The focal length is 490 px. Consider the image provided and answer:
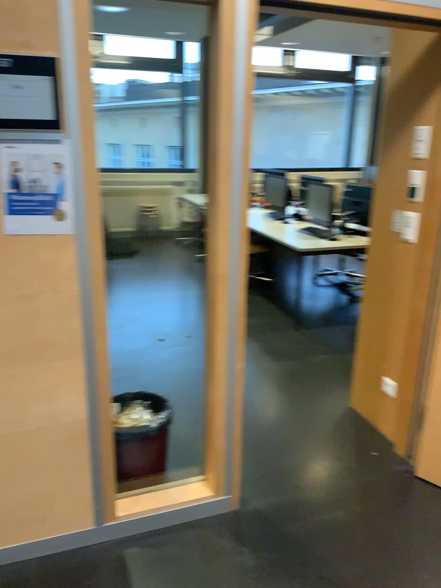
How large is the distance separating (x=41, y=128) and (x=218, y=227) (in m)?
0.67

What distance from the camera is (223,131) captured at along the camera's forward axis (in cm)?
170

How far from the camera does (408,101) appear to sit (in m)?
2.31

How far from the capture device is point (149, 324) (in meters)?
4.24

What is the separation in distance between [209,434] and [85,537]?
627 mm

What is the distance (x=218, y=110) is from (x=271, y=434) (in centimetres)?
179

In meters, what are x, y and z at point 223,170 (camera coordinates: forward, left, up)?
(1.73, -0.01, 0.42)

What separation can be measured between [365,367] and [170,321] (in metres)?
1.95

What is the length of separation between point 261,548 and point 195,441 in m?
0.66

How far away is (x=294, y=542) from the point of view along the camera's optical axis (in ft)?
6.49

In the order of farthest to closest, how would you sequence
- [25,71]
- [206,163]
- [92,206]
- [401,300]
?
1. [401,300]
2. [206,163]
3. [92,206]
4. [25,71]

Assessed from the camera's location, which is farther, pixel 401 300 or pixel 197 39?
pixel 401 300

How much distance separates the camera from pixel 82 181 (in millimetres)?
1575

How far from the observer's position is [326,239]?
441cm

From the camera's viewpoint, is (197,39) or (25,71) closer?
(25,71)

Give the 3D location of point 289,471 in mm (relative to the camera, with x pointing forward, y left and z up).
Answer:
(2414, -345, -905)

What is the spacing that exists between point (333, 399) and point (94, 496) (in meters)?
1.69

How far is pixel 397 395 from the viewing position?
2.50m

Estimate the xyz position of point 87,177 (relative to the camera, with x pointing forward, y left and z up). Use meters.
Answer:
(1.58, 0.43, 0.36)

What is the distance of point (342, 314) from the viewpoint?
4641 mm

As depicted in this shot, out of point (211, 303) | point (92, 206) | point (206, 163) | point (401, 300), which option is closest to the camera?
point (92, 206)

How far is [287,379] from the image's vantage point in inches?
132

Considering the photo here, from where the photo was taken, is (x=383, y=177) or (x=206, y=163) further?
(x=383, y=177)
